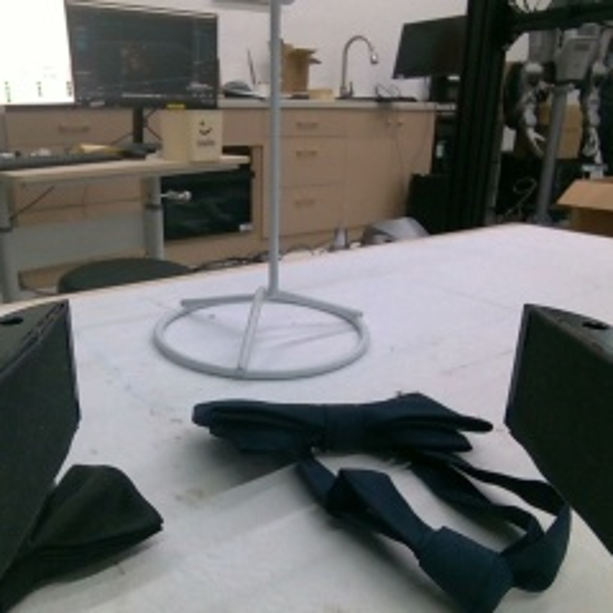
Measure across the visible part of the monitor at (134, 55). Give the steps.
Real size ~ 50.3 cm
Edge pixels: (73, 52), (216, 59)
Size in pixels = sqrt((216 - 73)**2 + (59 - 52)**2) = 143 px
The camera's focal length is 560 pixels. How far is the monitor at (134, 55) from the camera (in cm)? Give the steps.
Distance from the camera = focal length * real size / size in pixels = 560 * 50.3 / 143 = 197.0 cm
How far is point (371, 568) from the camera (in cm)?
17.4
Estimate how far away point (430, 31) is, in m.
3.283
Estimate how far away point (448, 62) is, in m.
3.249
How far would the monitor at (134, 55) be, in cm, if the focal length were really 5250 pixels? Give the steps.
Distance from the camera = focal length * real size / size in pixels = 5250 * 50.3 / 143 = 1846.7 cm
